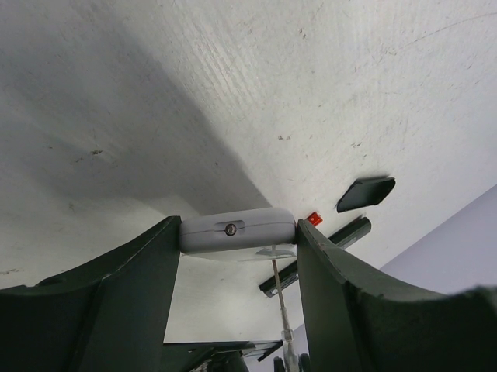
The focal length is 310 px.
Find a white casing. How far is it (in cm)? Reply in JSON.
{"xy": [265, 228], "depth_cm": 13.1}
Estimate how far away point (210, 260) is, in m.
0.245
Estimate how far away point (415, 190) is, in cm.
40.5
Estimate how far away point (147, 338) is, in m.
0.100
